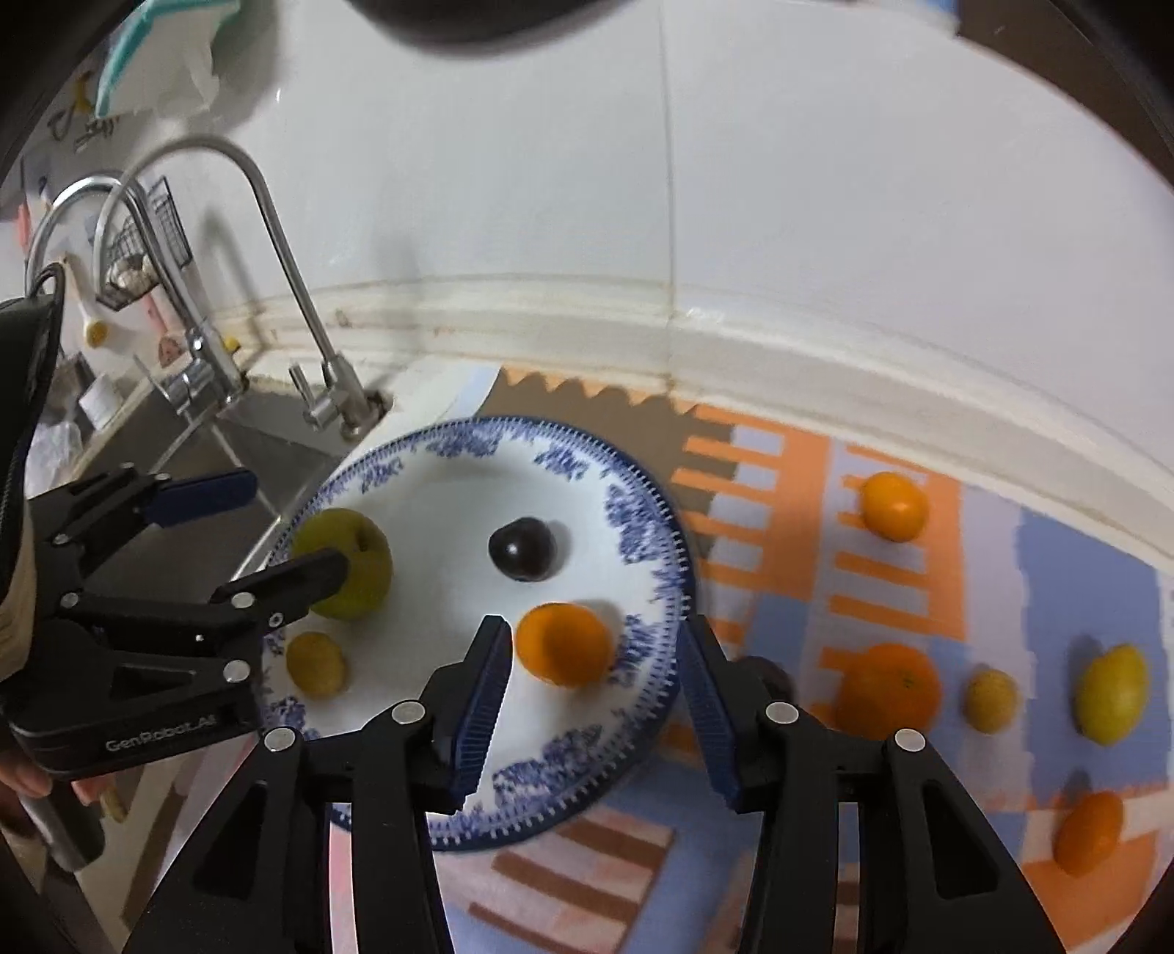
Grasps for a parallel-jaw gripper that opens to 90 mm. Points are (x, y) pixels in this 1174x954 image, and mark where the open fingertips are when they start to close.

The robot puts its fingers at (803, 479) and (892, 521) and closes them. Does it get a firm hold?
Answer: No

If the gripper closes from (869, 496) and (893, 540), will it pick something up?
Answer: No

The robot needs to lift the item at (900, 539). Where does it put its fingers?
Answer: [[843, 496], [929, 534]]

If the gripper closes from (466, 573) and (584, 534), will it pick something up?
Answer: Yes

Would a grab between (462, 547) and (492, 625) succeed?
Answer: No

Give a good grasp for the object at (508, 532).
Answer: [[455, 558], [602, 567]]

